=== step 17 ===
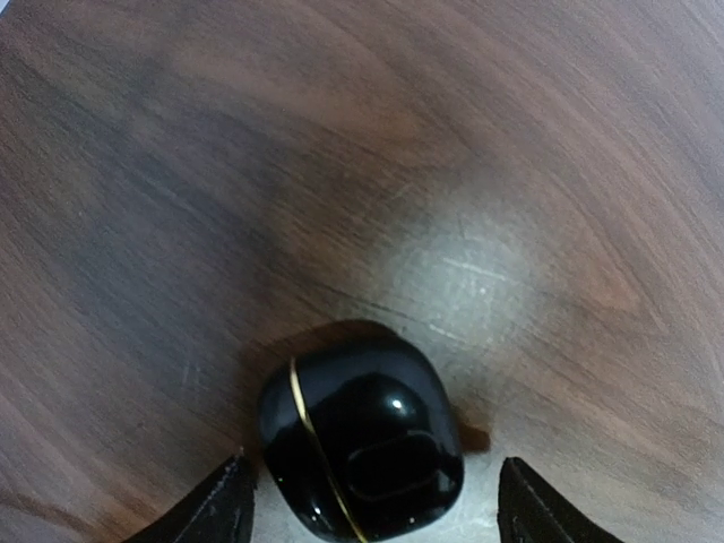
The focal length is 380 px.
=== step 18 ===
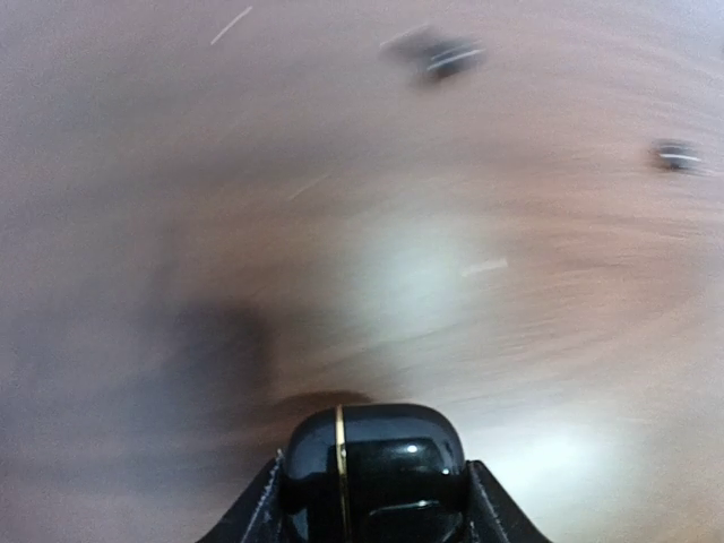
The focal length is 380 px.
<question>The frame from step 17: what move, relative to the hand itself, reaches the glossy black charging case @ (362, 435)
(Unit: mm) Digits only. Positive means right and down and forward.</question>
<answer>(-3, -25, -7)</answer>
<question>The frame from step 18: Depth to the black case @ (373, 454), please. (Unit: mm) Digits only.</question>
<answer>75</answer>
